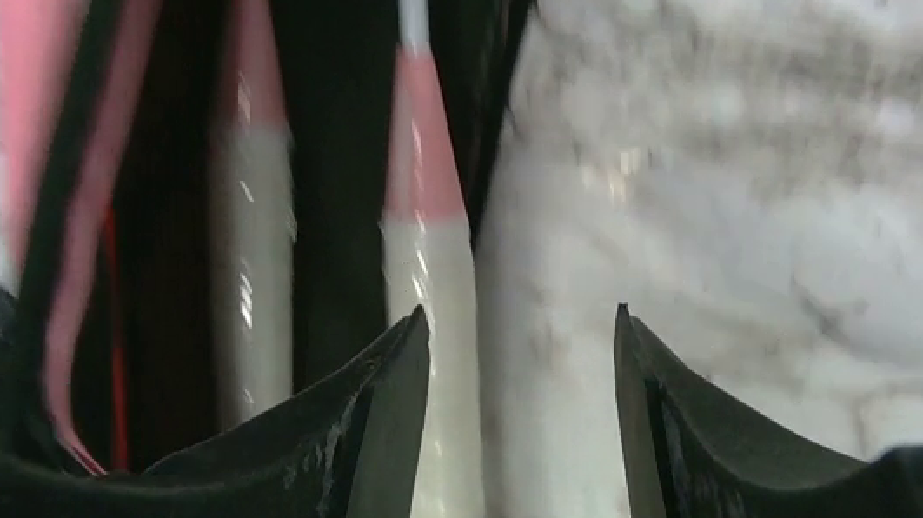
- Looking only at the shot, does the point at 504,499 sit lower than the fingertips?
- Yes
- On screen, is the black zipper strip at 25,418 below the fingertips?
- Yes
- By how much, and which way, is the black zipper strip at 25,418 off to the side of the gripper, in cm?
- Left 9.8 cm
